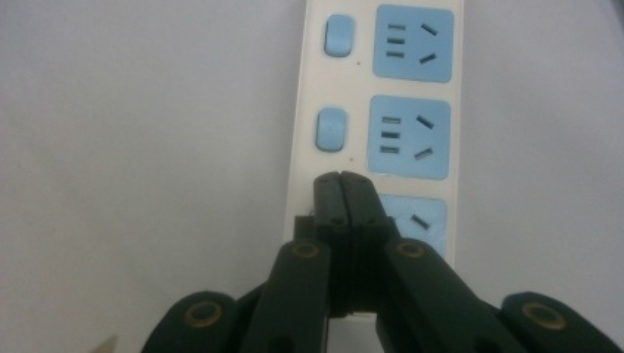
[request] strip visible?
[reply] yes
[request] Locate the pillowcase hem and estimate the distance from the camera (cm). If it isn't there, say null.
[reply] null
